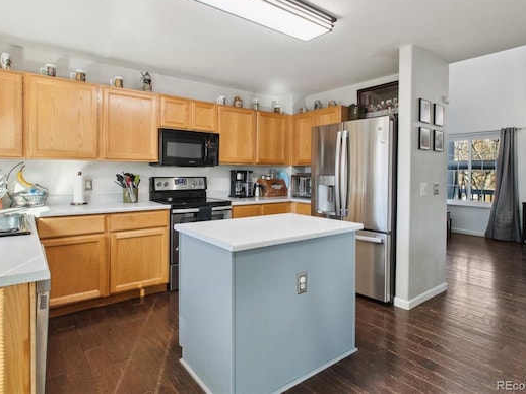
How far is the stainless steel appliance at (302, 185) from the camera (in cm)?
448.8
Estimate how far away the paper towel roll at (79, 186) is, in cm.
306.2
